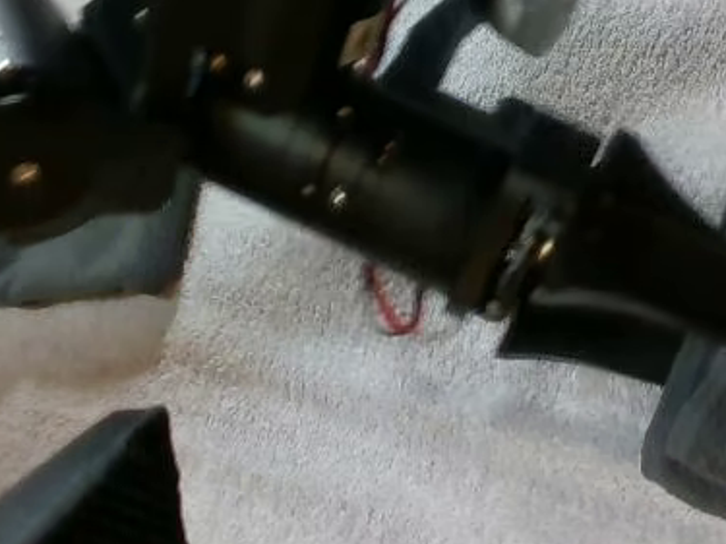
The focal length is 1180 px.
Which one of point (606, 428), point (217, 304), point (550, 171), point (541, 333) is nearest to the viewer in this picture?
point (550, 171)

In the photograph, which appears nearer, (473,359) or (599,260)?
(599,260)

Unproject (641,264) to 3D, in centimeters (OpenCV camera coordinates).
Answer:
(7.7, -0.2, 32.3)

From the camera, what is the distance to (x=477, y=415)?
469 millimetres

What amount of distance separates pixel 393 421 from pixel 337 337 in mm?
53

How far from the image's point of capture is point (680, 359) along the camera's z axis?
0.415 m

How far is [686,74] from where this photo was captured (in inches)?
18.16

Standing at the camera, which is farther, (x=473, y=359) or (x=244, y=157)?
(x=473, y=359)

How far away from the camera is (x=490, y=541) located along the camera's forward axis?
0.446 m

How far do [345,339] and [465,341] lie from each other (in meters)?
0.064

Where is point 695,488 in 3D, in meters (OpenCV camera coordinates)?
(0.114, 0.075, 0.402)

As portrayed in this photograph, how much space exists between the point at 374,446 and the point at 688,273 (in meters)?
0.201

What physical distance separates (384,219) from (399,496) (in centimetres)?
18.6

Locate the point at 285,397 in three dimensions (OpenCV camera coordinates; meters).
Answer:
(-0.034, 0.056, 0.534)

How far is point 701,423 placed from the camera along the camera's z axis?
408 mm

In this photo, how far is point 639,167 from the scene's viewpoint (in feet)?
1.067

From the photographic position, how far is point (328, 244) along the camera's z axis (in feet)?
1.802

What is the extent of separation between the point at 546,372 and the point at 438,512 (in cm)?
6.9

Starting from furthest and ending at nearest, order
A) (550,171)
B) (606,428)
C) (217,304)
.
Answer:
1. (217,304)
2. (606,428)
3. (550,171)

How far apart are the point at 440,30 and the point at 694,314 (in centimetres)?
12.4

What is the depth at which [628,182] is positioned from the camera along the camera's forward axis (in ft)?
1.052

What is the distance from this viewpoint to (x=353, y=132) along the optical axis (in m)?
0.318
